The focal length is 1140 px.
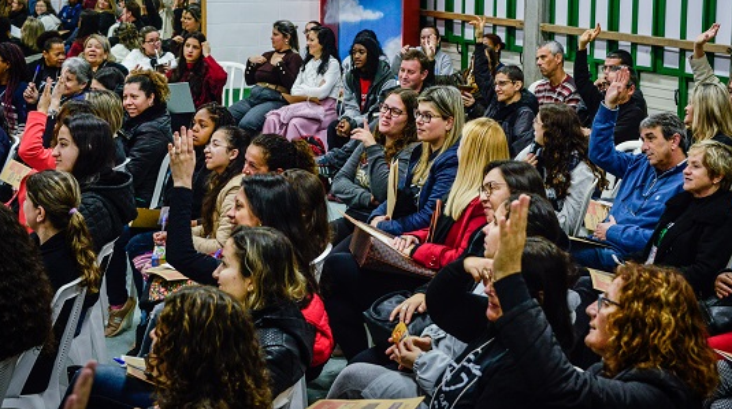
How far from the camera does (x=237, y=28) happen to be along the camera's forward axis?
11.5 metres

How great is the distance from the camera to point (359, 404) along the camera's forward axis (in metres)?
2.97

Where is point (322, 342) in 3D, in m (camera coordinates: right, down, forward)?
(-0.14, 0.44, 3.68)

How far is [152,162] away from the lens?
6.00 metres

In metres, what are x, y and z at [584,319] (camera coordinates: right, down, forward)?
(0.67, 0.35, 3.48)

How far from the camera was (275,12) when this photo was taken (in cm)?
1162

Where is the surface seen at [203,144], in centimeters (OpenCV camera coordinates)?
(-85, -31, 596)

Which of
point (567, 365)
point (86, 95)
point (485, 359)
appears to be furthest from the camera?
point (86, 95)

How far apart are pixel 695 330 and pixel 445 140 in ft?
9.32

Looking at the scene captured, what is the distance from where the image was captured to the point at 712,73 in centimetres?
679

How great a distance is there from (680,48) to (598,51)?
1.10m

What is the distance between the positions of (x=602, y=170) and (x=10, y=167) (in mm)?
2776

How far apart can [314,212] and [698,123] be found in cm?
221

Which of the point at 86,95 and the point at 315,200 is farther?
the point at 86,95

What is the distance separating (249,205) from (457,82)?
394cm

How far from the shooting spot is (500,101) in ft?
23.3

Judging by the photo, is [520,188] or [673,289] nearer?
[673,289]

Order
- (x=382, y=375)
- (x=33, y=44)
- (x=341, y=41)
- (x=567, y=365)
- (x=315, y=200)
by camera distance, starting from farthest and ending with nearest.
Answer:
(x=341, y=41), (x=33, y=44), (x=315, y=200), (x=382, y=375), (x=567, y=365)

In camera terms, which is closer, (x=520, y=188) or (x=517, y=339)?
(x=517, y=339)

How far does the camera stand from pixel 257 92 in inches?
355

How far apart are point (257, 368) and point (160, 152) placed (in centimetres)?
349

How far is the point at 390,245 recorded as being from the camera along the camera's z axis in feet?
14.5

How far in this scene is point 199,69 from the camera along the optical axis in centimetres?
901
